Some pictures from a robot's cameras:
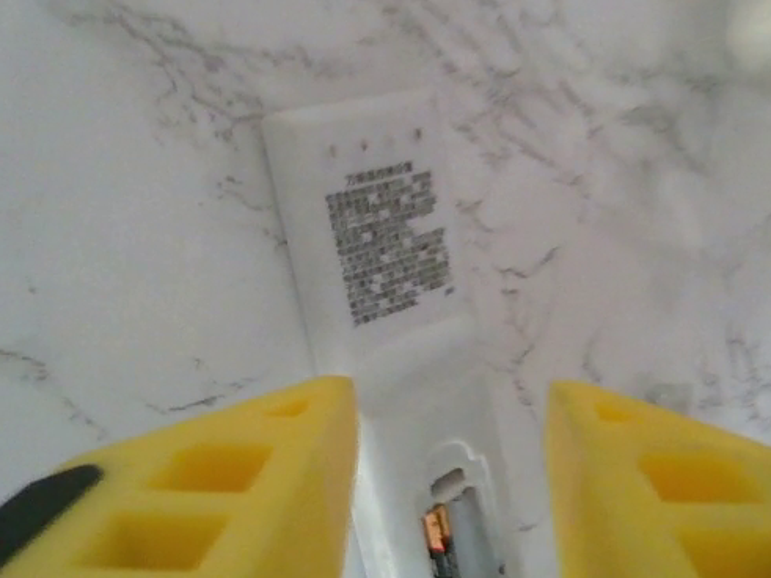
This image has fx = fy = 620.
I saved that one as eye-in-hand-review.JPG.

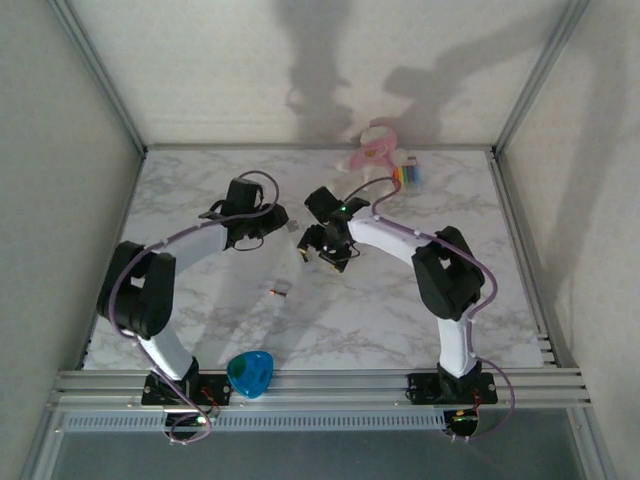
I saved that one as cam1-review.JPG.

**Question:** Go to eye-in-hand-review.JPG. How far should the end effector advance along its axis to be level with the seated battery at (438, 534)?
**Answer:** 3.8 cm

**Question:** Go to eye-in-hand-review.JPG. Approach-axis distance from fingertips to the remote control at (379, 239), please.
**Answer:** 6.8 cm

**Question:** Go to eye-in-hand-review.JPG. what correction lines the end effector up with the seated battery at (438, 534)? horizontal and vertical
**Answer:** 0.4 cm to the left, then 9.0 cm down

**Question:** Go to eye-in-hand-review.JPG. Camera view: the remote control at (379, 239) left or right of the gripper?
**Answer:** left

